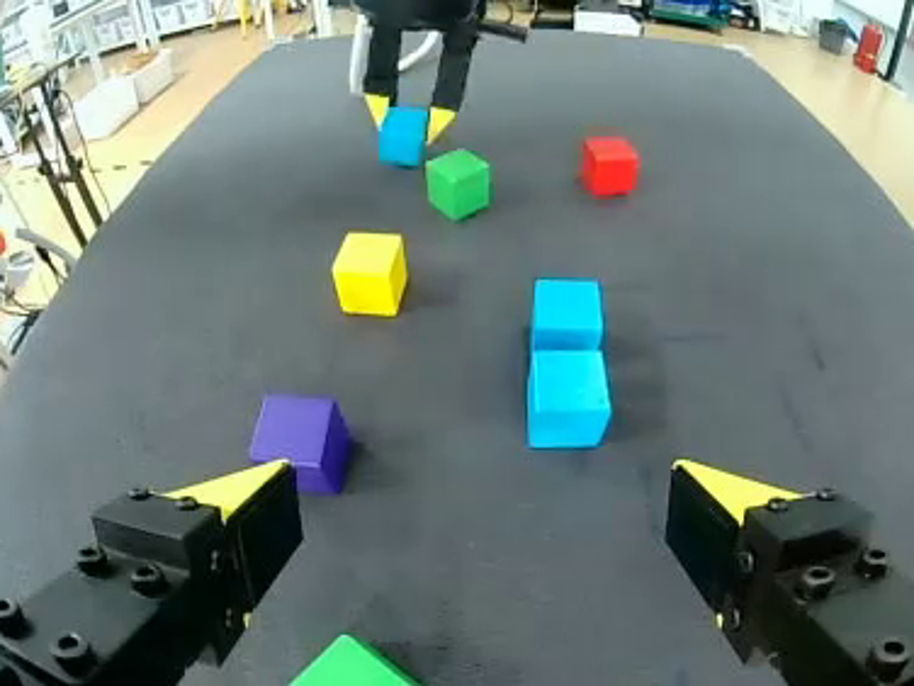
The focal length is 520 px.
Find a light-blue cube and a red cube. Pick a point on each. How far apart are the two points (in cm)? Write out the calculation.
Light-blue cube: at (570, 392), depth ≈ 19.7 cm
Red cube: at (608, 154), depth ≈ 33.2 cm
Gap across the image ≈ 13.8 cm
Depth gap = 33.2 − 19.7 = 13.5 cm
Straight-line distance = √(gap across the image² + depth gap²) = √(13.8² + 13.5²) = 19.3 cm
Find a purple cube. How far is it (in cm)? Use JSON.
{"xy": [300, 429], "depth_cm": 18.0}
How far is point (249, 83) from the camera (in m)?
0.509
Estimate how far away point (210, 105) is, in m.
0.473
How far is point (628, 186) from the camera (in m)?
0.344
